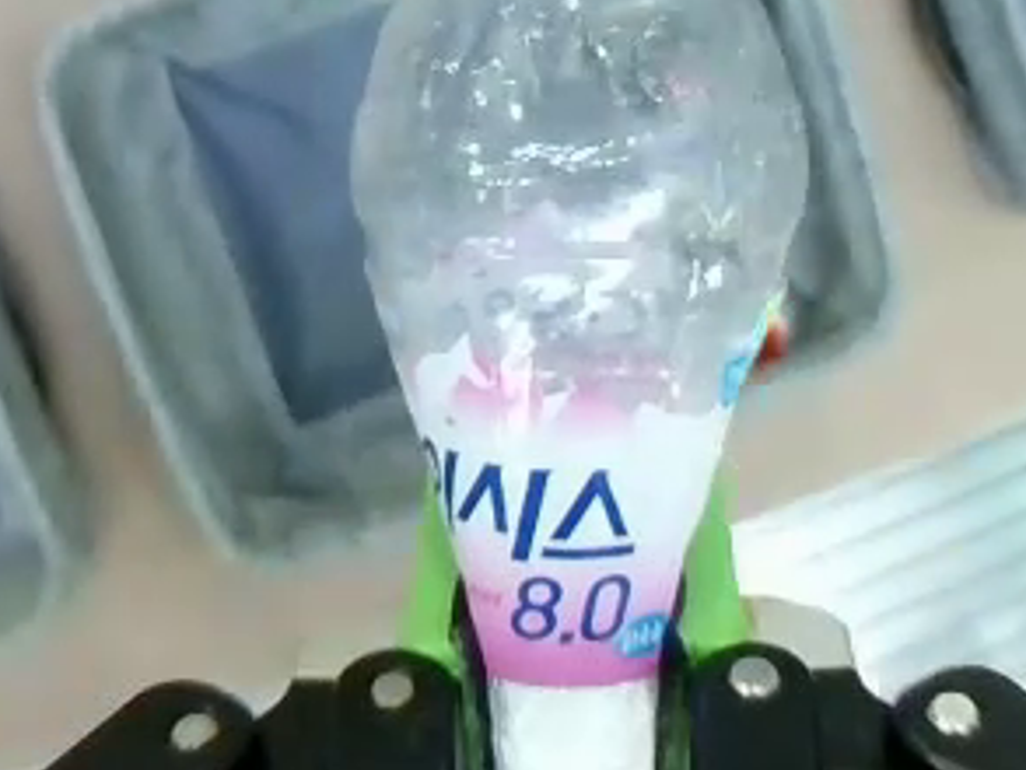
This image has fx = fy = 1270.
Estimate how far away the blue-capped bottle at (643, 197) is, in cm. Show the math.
Physical size ≈ 4.1 cm
Edge pixels: (358, 197), (803, 197)
Apparent size = 803 − 358 = 445 px
Distance = focal length × physical size / apparent size = 1270 × 4.1 / 445 = 11.7 cm
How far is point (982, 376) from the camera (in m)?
0.577
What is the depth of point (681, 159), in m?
0.107
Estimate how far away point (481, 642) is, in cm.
11.7
